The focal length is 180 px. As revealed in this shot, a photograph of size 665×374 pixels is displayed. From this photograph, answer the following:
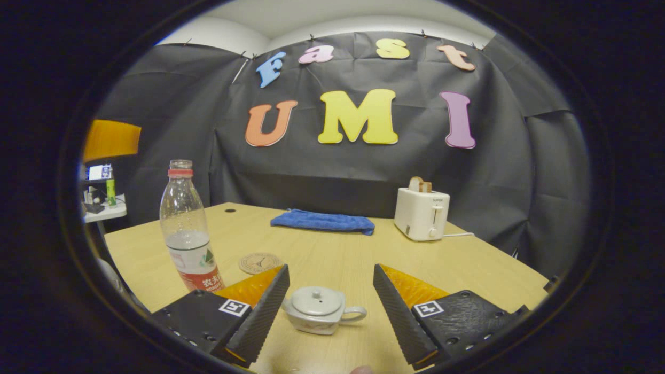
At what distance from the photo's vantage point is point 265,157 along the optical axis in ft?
2.673

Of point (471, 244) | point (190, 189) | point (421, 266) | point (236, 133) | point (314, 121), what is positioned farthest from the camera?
point (236, 133)

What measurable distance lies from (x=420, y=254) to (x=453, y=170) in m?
0.443

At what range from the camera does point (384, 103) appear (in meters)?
0.650

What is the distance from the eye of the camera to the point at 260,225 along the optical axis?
0.540m

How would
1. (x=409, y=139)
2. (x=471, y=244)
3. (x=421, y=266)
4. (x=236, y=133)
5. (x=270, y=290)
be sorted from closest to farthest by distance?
(x=270, y=290) < (x=421, y=266) < (x=471, y=244) < (x=409, y=139) < (x=236, y=133)

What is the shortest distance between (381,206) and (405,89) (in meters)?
0.627

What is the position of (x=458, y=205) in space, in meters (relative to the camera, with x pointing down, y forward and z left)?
(0.085, 0.580, -0.538)

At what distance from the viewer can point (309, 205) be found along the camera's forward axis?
30.24 inches

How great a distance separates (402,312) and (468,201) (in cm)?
73.4

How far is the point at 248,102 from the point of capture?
34.50 inches

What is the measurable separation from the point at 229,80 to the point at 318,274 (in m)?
1.524

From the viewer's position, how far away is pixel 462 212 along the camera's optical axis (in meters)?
0.572

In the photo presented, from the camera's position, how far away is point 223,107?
919mm

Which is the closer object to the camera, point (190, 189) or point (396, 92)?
point (190, 189)

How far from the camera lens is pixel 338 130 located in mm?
728

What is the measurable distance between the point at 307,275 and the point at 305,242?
16.4 cm

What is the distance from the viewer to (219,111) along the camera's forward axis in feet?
2.947

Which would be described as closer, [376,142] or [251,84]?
[376,142]

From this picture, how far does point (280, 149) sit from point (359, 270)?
2.331 ft

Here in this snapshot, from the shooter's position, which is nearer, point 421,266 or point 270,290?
point 270,290

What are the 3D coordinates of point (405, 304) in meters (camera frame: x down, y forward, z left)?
(0.077, 0.069, -0.042)

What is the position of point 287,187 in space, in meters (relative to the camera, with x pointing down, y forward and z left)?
(0.004, 0.787, 0.212)
